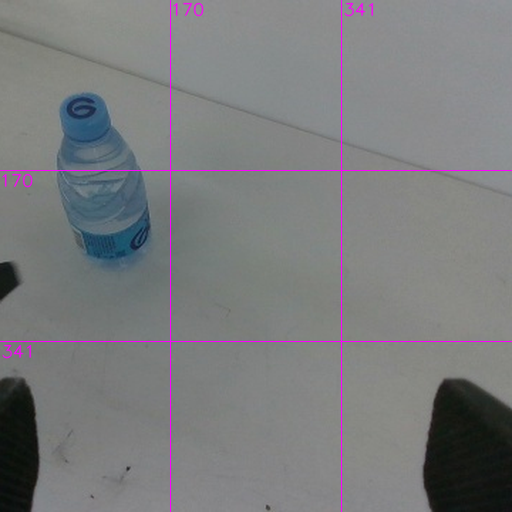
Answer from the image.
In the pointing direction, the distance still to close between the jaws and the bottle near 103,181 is 35.1 cm.
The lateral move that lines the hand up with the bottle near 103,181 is 7.3 cm to the left.
